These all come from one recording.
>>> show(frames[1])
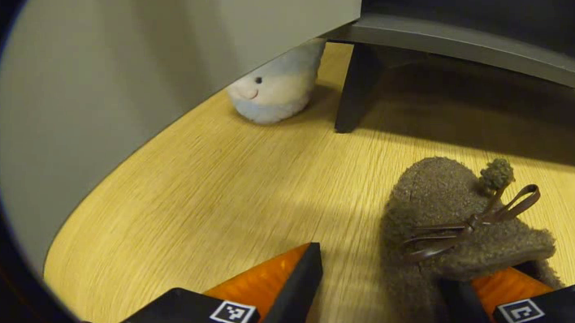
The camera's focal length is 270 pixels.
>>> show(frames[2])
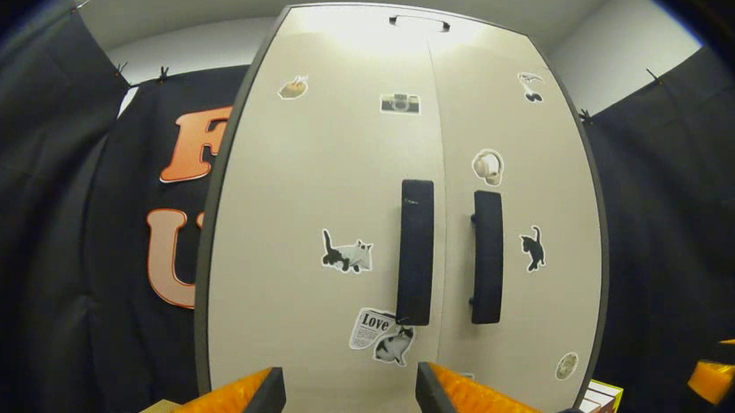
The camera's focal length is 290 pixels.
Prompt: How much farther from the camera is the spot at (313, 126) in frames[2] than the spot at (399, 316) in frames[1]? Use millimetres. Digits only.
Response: 232

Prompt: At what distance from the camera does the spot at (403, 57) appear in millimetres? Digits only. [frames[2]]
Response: 423

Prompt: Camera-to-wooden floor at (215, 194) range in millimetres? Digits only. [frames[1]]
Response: 236

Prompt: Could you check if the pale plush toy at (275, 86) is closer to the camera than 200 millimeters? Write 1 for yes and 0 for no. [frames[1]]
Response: 0

